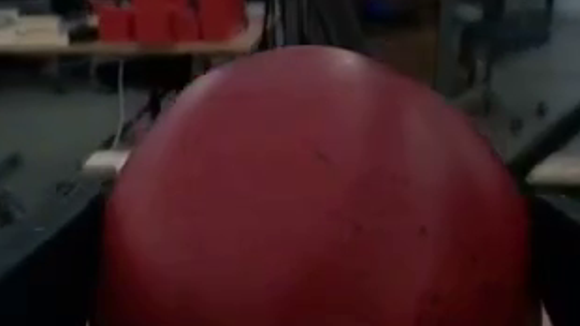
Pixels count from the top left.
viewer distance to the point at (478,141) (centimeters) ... 9.9
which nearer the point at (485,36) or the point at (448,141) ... point at (448,141)
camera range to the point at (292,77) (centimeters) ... 9.3
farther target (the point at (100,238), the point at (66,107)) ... point at (66,107)
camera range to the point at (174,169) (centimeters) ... 8.8
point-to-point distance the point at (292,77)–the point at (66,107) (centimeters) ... 429.0
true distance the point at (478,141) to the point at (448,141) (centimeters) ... 0.9
